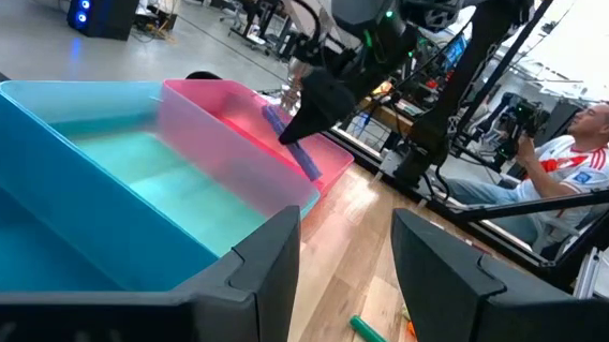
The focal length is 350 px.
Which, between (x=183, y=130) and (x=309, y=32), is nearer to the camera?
(x=183, y=130)

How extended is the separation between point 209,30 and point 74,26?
233.8 cm

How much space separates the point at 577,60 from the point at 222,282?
4.417m

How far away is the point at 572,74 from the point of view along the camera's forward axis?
11.038 ft

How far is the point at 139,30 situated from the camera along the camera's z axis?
3806 millimetres

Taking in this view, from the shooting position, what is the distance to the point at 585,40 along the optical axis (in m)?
3.250

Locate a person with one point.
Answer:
(576,162)

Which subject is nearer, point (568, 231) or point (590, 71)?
point (568, 231)

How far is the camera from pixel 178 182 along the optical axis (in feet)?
1.311

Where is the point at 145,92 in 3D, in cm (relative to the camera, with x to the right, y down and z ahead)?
(-19.2, -9.5, 42.5)

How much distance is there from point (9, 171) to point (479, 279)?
342mm

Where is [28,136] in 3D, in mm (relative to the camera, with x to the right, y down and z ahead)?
(-205, -26, 265)

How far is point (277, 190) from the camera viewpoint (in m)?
0.411

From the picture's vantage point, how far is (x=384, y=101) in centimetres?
187.8

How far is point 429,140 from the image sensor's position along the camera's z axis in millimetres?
690

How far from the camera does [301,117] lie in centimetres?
43.2

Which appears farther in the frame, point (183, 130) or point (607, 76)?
point (607, 76)

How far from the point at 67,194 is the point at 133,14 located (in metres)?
3.649
